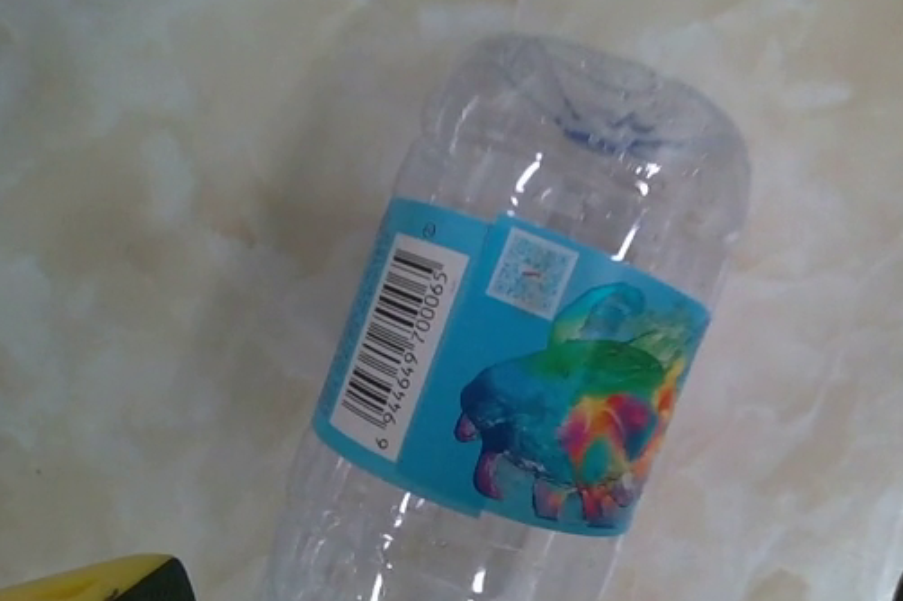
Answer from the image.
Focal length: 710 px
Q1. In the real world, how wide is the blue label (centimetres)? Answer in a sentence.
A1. The width across the blue label works out to 6.3 cm.

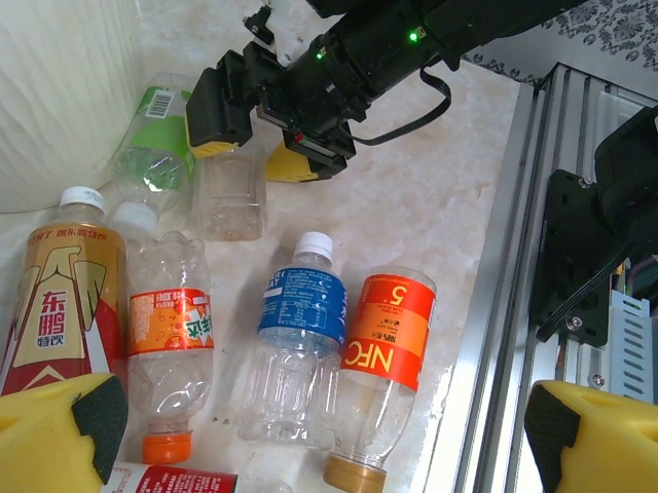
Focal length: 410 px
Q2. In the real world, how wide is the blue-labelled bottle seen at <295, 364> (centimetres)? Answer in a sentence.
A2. The width across the blue-labelled bottle seen at <295, 364> works out to 5.9 cm.

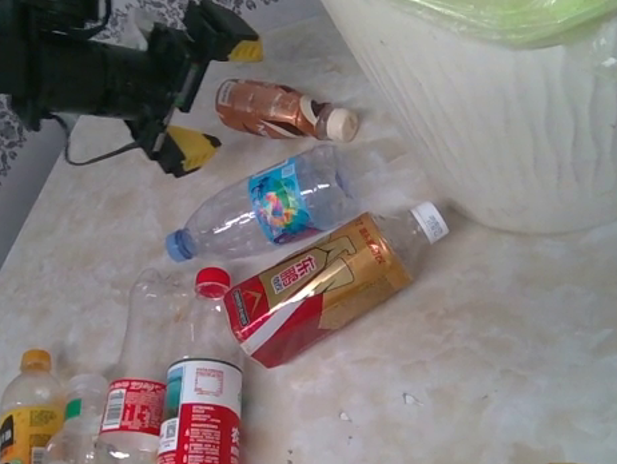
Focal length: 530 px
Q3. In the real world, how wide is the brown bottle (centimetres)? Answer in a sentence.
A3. The width across the brown bottle works out to 5.1 cm.

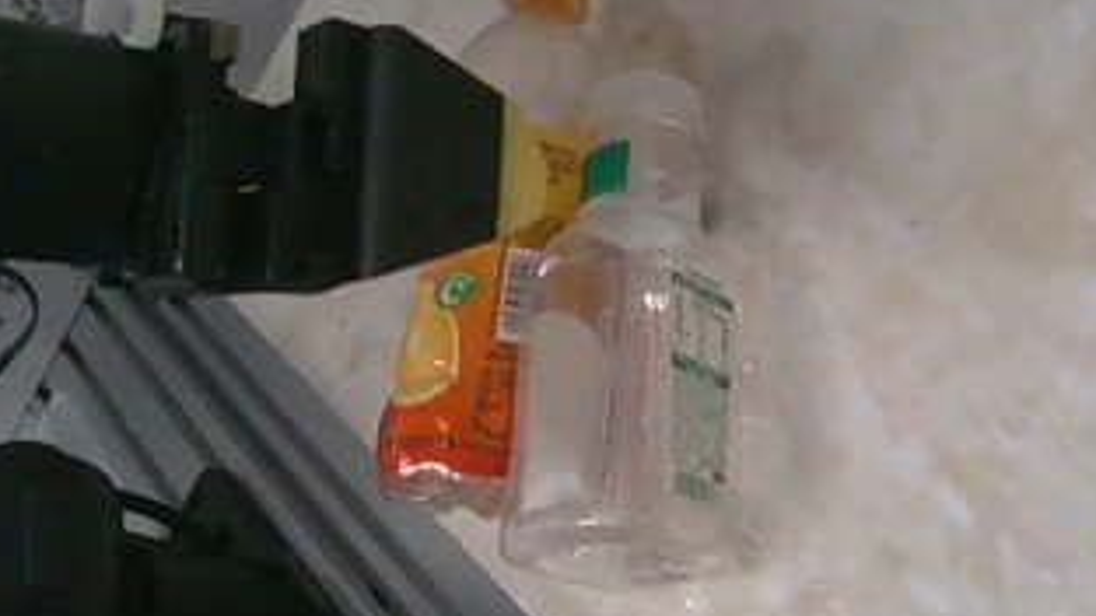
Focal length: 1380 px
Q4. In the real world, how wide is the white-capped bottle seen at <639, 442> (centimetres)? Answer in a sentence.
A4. The width across the white-capped bottle seen at <639, 442> works out to 6.7 cm.

